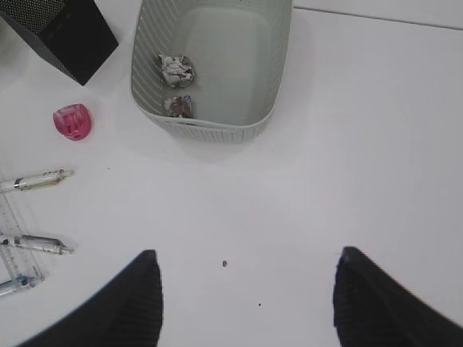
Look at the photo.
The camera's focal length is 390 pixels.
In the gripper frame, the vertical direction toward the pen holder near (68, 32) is up.
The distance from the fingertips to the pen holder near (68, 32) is 39 cm.
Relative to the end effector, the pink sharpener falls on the left.
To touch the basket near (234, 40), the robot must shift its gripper 1 cm to the left, 2 cm up and 43 cm forward.
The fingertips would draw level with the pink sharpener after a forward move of 35 cm.
